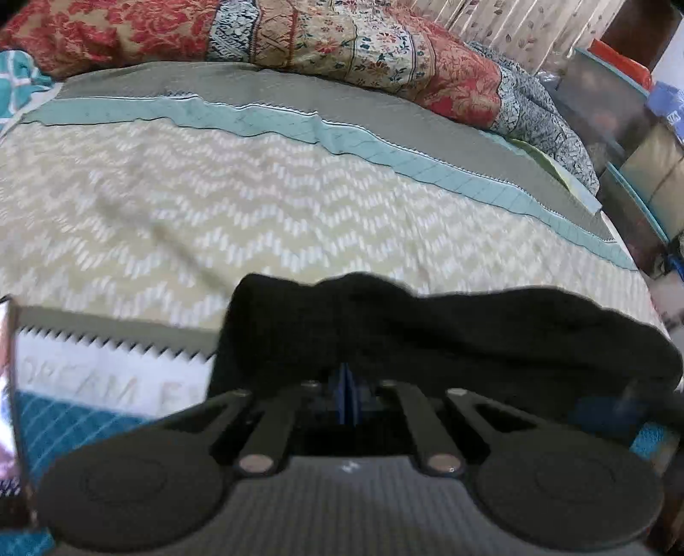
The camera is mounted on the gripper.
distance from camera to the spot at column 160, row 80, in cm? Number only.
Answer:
33.7
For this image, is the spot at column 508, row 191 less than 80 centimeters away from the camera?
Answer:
Yes
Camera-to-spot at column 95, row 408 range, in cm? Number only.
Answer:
12.7
